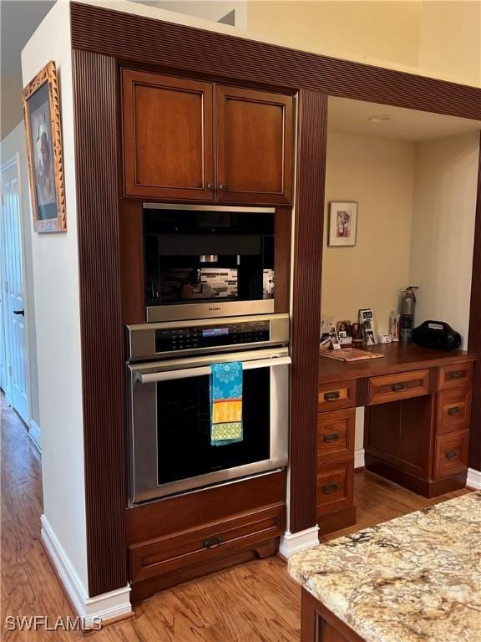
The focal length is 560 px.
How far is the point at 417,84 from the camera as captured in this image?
278 centimetres

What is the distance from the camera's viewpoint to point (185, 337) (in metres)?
2.27

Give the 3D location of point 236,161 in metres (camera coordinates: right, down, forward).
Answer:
(-0.02, -0.67, 2.33)

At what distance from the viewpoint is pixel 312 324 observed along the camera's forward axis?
2.61 metres

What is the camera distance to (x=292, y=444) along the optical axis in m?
2.61

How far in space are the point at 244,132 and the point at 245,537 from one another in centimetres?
180

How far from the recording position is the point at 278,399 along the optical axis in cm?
254

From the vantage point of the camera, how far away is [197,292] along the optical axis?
2338mm

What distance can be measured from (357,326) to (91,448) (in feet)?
6.57

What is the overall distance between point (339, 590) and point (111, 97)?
1.75m

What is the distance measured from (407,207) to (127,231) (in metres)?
2.25

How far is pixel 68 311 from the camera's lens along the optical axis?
2164mm

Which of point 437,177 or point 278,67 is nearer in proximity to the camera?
point 278,67

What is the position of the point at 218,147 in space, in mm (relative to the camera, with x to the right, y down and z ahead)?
(-90, -707, 2268)

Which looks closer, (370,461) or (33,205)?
(33,205)

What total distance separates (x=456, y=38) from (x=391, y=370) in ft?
6.75

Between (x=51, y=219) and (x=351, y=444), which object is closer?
(x=51, y=219)

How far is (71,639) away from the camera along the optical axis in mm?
2137

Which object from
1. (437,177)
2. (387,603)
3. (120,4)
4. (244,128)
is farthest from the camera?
(437,177)

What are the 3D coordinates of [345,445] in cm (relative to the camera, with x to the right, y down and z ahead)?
(54, 65, 288)

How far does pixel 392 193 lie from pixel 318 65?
4.51 feet

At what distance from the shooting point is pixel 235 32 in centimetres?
222

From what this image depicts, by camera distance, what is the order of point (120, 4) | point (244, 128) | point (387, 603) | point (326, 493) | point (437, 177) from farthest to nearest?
point (437, 177) → point (326, 493) → point (244, 128) → point (120, 4) → point (387, 603)
